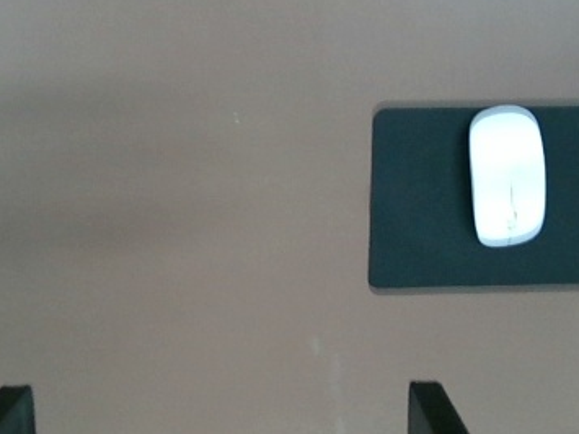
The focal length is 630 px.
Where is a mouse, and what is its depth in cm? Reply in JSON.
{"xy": [508, 175], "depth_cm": 50.1}
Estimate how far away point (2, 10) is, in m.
0.478
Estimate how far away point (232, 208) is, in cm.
52.1
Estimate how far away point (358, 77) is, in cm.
49.7
